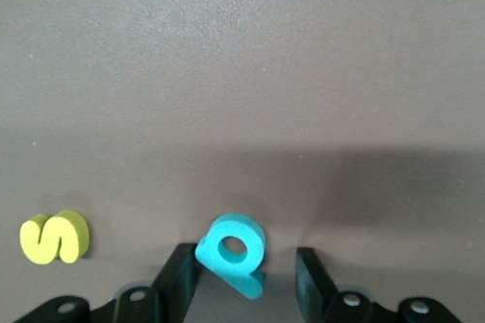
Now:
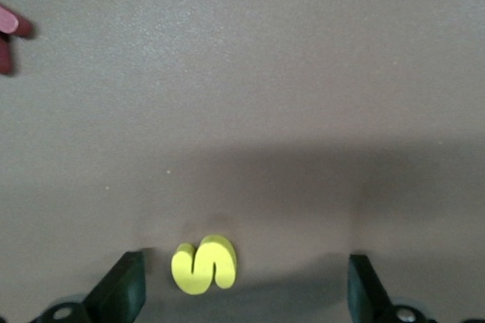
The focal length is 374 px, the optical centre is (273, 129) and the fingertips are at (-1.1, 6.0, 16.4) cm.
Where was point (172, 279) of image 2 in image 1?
[20, 246]
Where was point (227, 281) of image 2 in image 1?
[70, 256]
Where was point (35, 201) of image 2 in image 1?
out of view
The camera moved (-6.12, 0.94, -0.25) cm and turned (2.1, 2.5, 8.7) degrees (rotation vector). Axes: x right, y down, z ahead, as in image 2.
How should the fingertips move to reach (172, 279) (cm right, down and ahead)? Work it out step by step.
Same point in image 1: (20, 246)
Lens distortion: small
With the camera's turn undone = (20, 246) rotated by (-2.1, -2.5, -8.7) degrees = (15, 305)
Disparity in x = 15 - 172 = -157 px
Pixels from centre = 15 - 273 = -258 px
Depth = (focal length × move right - pixels from centre × move ahead) / disparity = (374 × (-6.12) - (-258) × (-0.25)) / (-157) = (-2288.88 - 64.5) / (-157) = -2353.38 / (-157) = 15.0 cm
Right of the camera = (x - centre x) × depth / focal length = (172 - 273) × 15.0 / 374 = -4.1 cm
Down from the camera = (y - centre y) × depth / focal length = (279 - 129) × 15.0 / 374 = 6.0 cm
Offset = (right, down, depth) - fingertips = (-4.1, 6.0, 15.0) - (-1.1, 6.0, 16.4) = (-3.0, 0.0, -1.4) cm
Would closing now pinch that exact spot? maybe
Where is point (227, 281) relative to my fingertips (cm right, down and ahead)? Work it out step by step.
Same point in image 1: (70, 256)
Lens distortion: small
With the camera's turn undone = (70, 256) rotated by (-2.1, -2.5, -8.7) degrees = (69, 307)
Disparity in x = 69 - 227 = -158 px
Pixels from centre = 69 - 273 = -204 px
Depth = (focal length × move right - pixels from centre × move ahead) / disparity = (374 × (-6.12) - (-204) × (-0.25)) / (-158) = (-2288.88 - 51) / (-158) = -2339.88 / (-158) = 14.8 cm
Right of the camera = (x - centre x) × depth / focal length = (227 - 273) × 14.8 / 374 = -1.8 cm
Down from the camera = (y - centre y) × depth / focal length = (281 - 129) × 14.8 / 374 = 6.0 cm
Offset = (right, down, depth) - fingertips = (-1.8, 6.0, 14.8) - (-1.1, 6.0, 16.4) = (-0.7, 0.0, -1.6) cm
Would closing now pinch that exact spot? yes
